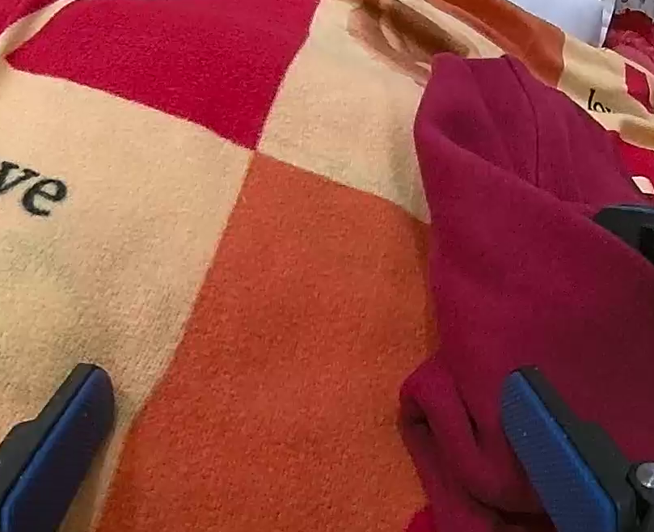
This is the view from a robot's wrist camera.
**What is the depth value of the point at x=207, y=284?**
It's about 14.1cm away.

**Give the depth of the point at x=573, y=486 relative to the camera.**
That's 7.7cm.

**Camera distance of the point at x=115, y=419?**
Roughly 10.7cm.

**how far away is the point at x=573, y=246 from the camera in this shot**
Around 13.3cm.

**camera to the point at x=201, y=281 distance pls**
It's about 14.1cm away.

